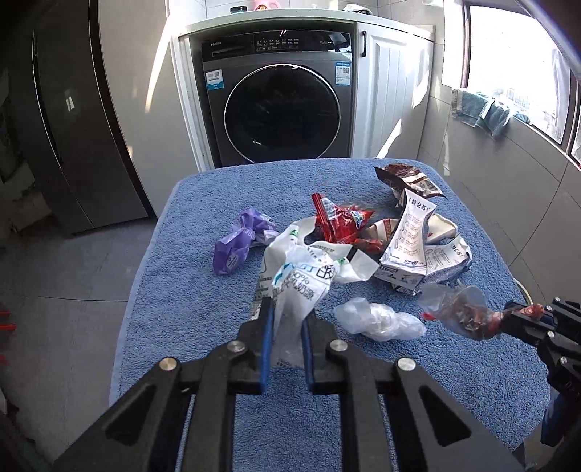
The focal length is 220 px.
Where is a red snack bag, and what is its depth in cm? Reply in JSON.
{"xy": [340, 223], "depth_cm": 24.3}
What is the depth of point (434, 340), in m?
0.191
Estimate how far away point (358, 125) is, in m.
0.884
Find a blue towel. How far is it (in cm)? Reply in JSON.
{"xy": [184, 310], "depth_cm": 23.6}
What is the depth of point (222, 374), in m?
0.064
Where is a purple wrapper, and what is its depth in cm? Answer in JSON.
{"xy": [257, 230], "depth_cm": 27.6}
